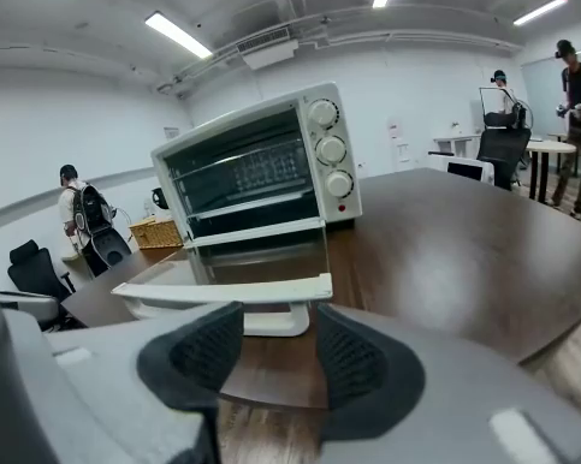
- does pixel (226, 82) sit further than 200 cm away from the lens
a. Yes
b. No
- a
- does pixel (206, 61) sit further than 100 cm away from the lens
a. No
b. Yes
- b
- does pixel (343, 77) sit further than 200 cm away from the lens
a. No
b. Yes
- b
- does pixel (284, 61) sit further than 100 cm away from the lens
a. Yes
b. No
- a
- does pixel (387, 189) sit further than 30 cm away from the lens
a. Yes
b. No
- a
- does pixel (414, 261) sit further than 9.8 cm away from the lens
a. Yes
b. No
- a
